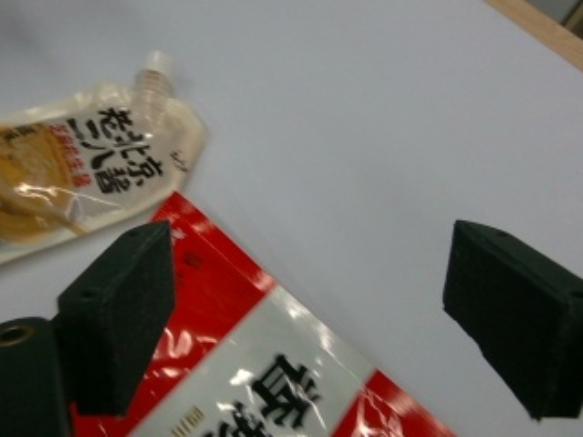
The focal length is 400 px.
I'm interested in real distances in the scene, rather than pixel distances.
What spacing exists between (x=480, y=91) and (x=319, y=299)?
0.690ft

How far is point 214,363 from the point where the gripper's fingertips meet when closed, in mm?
77

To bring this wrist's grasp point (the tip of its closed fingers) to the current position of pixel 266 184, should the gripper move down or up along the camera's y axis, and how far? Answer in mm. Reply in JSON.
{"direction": "up", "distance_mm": 26}

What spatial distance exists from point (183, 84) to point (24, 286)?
154 millimetres

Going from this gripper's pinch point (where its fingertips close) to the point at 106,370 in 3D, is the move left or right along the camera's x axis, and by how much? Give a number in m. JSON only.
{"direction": "left", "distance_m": 0.036}

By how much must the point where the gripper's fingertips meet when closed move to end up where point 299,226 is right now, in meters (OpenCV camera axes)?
(0.000, -0.002, 0.101)

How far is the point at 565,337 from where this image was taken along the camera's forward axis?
6.8 centimetres

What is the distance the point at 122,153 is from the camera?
21.3cm

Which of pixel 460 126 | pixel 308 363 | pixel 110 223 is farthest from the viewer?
pixel 460 126

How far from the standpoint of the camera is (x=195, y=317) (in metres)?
0.16

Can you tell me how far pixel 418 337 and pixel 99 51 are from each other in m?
0.27

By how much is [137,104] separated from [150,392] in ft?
0.53

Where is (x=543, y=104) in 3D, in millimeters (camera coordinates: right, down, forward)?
(187, -85, 299)

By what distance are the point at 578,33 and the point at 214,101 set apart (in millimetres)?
1462

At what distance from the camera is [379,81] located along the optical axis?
0.29 meters

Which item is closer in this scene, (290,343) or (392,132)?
(290,343)

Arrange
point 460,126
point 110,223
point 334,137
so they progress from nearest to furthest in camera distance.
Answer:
1. point 110,223
2. point 334,137
3. point 460,126

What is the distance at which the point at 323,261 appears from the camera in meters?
0.20

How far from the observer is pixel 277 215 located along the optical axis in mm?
215

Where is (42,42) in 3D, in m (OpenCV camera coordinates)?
(-0.169, -0.119, 0.260)

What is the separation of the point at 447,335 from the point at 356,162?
0.11 m

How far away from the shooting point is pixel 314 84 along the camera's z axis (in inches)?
10.85

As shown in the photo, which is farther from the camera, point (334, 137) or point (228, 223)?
point (334, 137)

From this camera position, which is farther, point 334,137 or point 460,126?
point 460,126

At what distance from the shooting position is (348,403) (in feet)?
0.55

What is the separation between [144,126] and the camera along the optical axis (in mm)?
226

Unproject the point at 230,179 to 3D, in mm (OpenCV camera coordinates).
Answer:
(-35, -22, 223)
